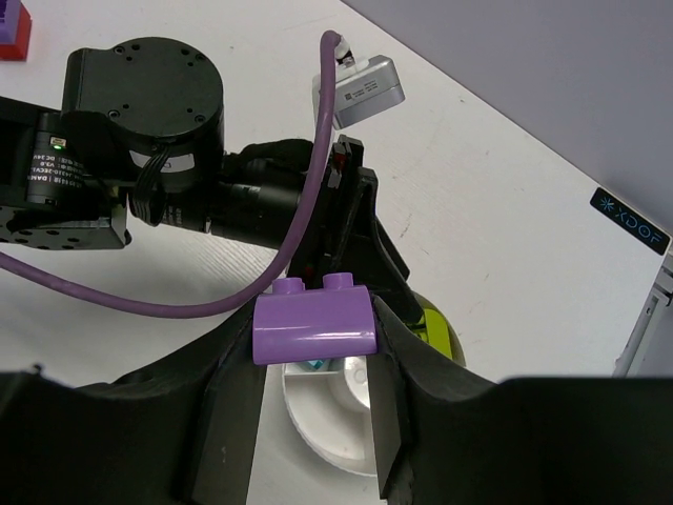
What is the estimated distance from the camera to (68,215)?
0.741ft

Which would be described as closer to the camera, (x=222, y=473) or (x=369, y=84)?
(x=222, y=473)

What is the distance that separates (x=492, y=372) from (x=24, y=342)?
45.7 centimetres

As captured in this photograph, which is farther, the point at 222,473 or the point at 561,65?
the point at 561,65

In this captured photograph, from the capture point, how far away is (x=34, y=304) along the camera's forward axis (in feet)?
1.273

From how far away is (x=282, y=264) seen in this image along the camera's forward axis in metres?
0.226

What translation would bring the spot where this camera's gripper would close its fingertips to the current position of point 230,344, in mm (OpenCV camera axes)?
(-19, 4, -52)

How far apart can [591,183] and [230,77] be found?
479 millimetres

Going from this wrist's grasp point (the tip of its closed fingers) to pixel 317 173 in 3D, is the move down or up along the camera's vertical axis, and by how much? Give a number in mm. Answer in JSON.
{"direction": "up", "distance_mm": 59}

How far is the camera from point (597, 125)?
48.0 cm

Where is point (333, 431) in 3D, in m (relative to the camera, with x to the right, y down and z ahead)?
(-0.003, 0.157, 0.371)

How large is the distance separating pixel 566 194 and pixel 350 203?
408 mm

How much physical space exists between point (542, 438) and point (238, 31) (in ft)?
1.974

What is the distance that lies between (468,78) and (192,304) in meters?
0.445

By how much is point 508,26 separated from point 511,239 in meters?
0.240

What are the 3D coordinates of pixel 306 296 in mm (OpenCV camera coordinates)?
(-8, 10, 115)

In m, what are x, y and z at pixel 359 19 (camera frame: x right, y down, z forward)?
(0.031, -0.330, 0.563)

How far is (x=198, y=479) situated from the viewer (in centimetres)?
6.9

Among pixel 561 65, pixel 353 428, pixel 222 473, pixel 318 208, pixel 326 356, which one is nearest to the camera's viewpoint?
pixel 222 473

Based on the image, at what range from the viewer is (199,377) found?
7.6 cm

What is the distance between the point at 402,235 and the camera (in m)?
0.467

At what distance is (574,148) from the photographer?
520mm

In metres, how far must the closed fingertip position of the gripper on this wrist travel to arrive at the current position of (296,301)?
0.037

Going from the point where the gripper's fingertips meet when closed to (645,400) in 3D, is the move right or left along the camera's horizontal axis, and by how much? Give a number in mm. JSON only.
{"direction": "right", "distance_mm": 31}

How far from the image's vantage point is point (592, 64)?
1.427 feet

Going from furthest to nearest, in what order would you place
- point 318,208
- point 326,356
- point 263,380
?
point 318,208
point 263,380
point 326,356
